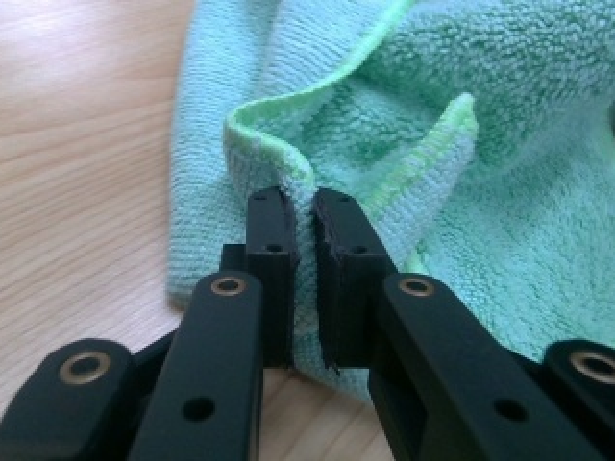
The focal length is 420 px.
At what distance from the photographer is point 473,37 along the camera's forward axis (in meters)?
0.117

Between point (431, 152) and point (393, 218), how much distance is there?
2.2cm

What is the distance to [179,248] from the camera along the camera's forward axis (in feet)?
0.351

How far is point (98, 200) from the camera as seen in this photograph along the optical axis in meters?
0.124

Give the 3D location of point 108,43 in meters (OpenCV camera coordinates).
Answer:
(-0.078, -0.074, 0.157)

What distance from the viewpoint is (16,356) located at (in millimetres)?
98

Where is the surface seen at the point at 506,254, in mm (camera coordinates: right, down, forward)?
(65, 8, 143)

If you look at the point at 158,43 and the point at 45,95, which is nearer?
the point at 45,95

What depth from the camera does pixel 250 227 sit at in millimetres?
89

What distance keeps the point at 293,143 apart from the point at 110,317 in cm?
7.4

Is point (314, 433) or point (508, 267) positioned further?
point (508, 267)

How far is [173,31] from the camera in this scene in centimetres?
16.8

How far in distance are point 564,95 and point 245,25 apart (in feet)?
0.391

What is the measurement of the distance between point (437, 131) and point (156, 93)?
99mm

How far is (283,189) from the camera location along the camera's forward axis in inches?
4.20

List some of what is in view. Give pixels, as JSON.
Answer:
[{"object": "cloth", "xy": [460, 193]}]

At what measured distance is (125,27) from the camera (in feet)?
0.534

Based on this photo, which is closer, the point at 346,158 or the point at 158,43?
the point at 346,158
